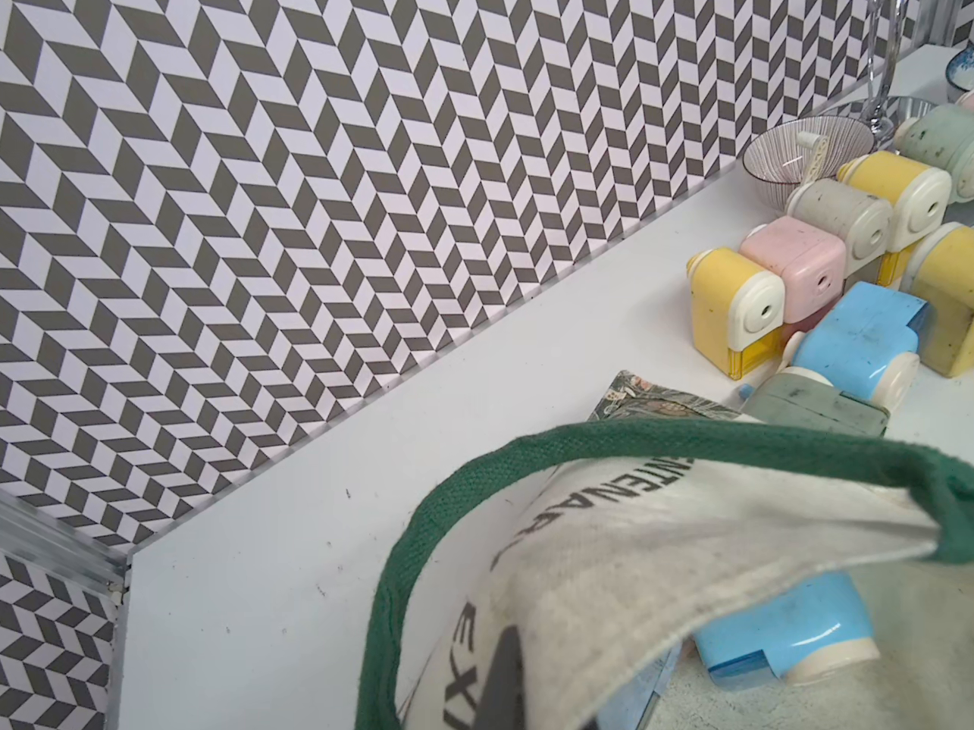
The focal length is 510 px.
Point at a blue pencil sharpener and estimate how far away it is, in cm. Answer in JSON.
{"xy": [860, 347], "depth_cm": 36.3}
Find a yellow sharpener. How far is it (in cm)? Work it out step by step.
Pixel: (739, 294)
Endpoints: (734, 251), (744, 377)
Apparent size = √((744 − 734)² + (377 − 251)²) = 126 px
True size ≈ 10.5 cm
Distance = focal length × true size / apparent size = 510 × 10.5 / 126 = 42.5 cm
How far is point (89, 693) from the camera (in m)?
0.521
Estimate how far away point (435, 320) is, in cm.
62.5
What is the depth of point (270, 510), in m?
0.542
